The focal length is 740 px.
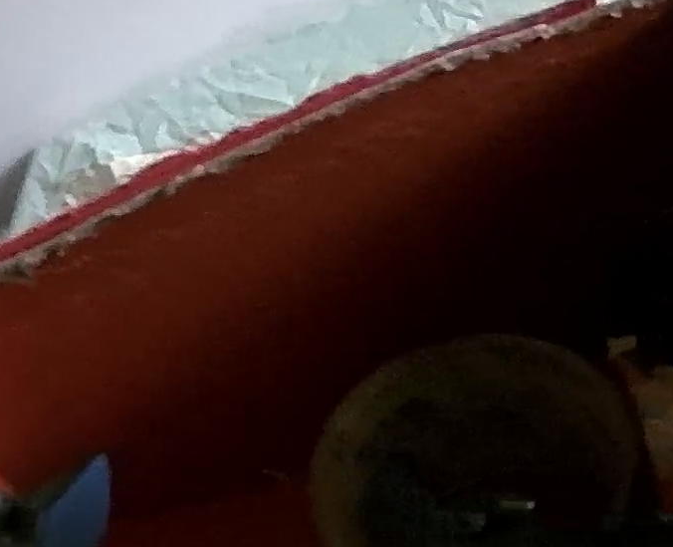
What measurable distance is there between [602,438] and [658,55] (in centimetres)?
10.5

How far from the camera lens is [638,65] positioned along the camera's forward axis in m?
0.190

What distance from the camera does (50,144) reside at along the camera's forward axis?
54.9 centimetres

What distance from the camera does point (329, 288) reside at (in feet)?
0.705

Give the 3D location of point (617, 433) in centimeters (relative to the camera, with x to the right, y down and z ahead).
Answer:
(7.0, 3.9, 17.1)

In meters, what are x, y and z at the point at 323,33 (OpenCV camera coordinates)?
(-0.008, -0.177, 0.529)

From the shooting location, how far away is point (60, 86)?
55.0cm

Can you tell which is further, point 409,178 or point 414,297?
point 414,297

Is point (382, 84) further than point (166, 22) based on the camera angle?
No

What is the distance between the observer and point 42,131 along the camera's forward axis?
1.865 ft

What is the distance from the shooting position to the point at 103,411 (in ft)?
0.749

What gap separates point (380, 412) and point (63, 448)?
0.369 feet

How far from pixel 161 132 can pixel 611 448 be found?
400 millimetres

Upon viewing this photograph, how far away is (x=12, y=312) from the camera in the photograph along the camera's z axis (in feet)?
0.640

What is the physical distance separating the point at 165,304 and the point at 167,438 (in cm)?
5.9

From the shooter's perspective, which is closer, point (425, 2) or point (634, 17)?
point (634, 17)

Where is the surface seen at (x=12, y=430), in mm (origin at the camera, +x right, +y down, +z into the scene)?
(-107, 53, 226)

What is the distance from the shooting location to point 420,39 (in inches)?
18.75

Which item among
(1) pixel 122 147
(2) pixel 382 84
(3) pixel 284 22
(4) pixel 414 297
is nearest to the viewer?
(2) pixel 382 84

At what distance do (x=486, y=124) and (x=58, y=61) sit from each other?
1.467ft

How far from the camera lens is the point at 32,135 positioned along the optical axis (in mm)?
568

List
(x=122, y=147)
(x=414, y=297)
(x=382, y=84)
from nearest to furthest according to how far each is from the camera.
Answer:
1. (x=382, y=84)
2. (x=414, y=297)
3. (x=122, y=147)

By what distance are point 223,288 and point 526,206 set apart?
0.091 m
